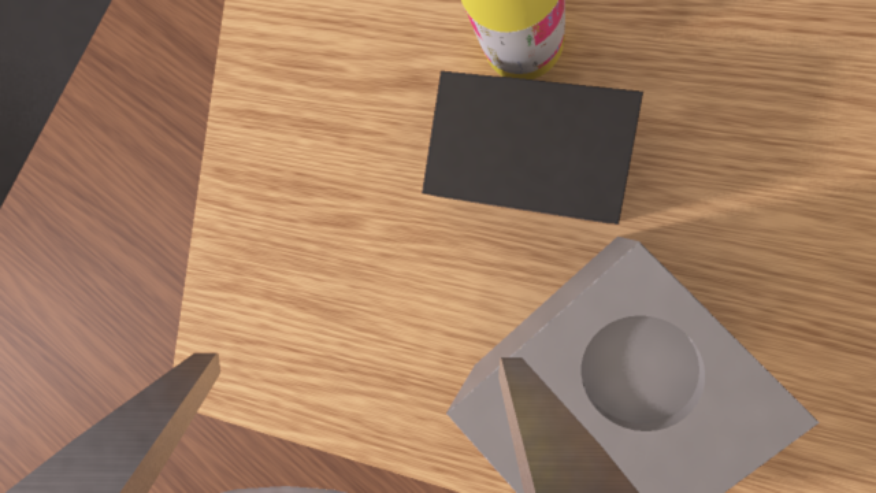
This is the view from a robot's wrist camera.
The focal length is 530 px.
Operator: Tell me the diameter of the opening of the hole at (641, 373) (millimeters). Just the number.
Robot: 46
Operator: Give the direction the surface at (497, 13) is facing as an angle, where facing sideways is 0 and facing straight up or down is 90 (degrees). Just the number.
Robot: 17
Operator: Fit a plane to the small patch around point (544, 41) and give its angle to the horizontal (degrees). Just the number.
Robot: 90
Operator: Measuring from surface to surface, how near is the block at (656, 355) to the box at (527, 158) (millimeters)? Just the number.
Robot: 8
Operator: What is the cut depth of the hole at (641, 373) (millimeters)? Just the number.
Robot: 8
